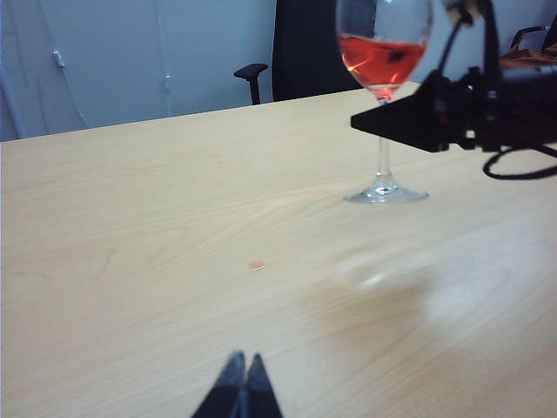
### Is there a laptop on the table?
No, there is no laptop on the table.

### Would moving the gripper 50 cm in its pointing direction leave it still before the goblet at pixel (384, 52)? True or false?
False.

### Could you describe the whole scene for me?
A black robotic gripper reaches in from the right around the stem of a glass holding red liquid, which is on a light wooden table. The tips of another dark gripper show at the bottom edge, and a small reddish spot marks the tabletop. Behind the table are a black chair and a pale bluish wall with cables on it.

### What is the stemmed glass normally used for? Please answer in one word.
Drinking

